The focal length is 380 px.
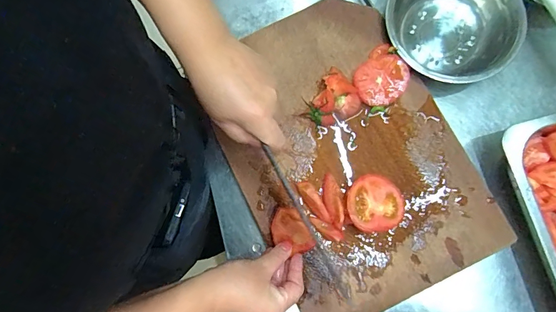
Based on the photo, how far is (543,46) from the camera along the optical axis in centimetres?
53.7

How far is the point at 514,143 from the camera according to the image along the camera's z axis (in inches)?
18.32

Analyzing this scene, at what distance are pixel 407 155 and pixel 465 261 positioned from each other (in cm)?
14.4

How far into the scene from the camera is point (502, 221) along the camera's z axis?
18.67 inches

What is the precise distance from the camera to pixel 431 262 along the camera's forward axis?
46.8 cm

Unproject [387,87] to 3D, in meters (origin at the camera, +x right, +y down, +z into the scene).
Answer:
(0.141, -0.089, 0.494)

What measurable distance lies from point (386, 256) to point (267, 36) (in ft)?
1.094

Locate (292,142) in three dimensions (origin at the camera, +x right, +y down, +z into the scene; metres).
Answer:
(0.018, -0.018, 0.502)

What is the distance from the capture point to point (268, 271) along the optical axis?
1.346 ft

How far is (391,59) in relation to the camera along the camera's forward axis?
1.622 feet

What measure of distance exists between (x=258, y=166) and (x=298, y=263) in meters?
0.133

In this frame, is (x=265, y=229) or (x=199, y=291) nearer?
(x=199, y=291)

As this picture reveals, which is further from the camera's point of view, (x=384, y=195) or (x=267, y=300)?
(x=384, y=195)

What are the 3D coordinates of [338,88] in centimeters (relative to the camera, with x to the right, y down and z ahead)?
(7.9, -8.9, 50.2)

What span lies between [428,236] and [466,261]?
0.052 metres

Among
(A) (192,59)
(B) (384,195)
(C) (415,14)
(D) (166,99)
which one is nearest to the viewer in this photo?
(A) (192,59)

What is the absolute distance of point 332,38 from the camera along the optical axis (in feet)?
1.729

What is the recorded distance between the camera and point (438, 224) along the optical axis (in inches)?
18.65

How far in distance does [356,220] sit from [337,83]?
0.178 m

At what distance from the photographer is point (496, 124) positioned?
0.527 metres

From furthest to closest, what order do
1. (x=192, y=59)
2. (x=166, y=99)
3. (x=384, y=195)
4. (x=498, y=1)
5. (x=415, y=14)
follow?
(x=415, y=14), (x=498, y=1), (x=384, y=195), (x=166, y=99), (x=192, y=59)

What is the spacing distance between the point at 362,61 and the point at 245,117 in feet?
0.777

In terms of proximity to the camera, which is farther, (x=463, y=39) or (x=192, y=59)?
(x=463, y=39)
